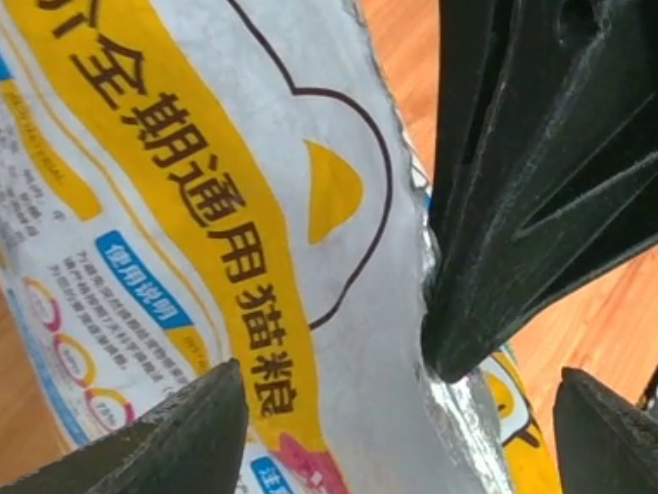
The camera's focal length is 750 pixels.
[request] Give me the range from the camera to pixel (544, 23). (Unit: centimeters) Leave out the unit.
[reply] 12.8
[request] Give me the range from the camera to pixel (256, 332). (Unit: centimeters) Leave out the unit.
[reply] 19.2
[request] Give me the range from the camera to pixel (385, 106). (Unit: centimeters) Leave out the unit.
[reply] 15.5
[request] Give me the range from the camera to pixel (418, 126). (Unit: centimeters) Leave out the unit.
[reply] 47.1
